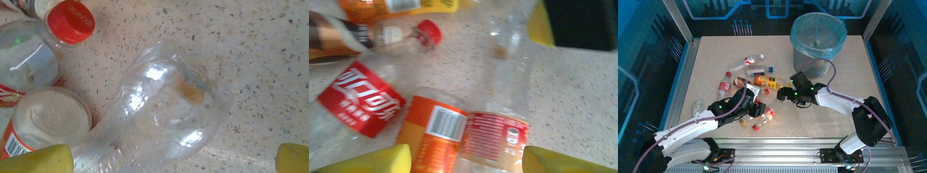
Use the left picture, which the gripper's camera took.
To touch the red-capped bottle @ (19, 58), the robot must shift its gripper 122 mm to the left, 3 mm up and 97 mm forward.
